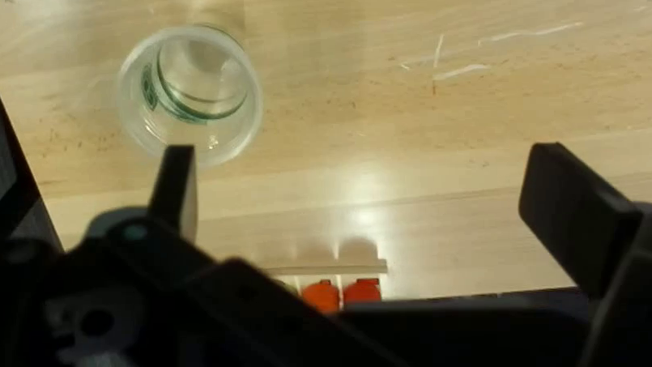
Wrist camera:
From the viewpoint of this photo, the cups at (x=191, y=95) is 19.7 in away.
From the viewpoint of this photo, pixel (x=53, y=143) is 20.6 in away.
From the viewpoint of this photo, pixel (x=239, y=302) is 3.4 in away.
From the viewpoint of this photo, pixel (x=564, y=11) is 18.4 in away.
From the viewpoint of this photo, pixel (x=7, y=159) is 57.1 in away.
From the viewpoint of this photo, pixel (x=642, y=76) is 19.5 in away.
